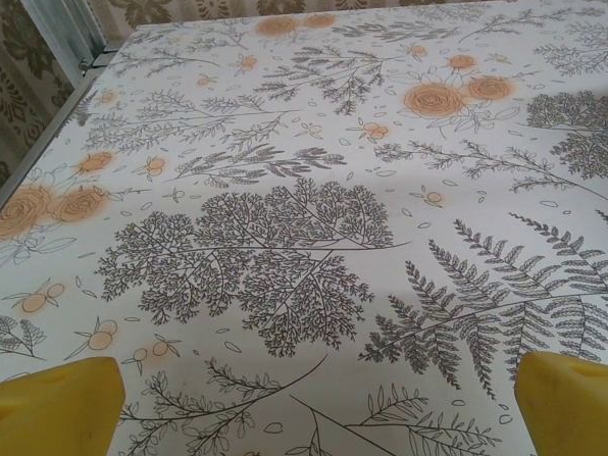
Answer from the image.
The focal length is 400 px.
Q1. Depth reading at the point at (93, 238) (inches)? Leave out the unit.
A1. 8.9

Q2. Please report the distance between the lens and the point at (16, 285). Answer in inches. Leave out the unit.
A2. 8.3

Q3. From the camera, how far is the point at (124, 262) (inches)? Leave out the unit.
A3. 8.4

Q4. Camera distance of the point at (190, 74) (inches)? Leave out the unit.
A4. 13.1

